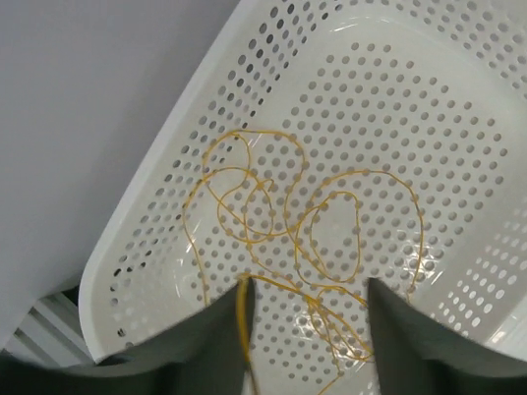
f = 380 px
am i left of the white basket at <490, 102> yes
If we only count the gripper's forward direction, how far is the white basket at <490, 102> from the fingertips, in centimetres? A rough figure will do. ~18 centimetres
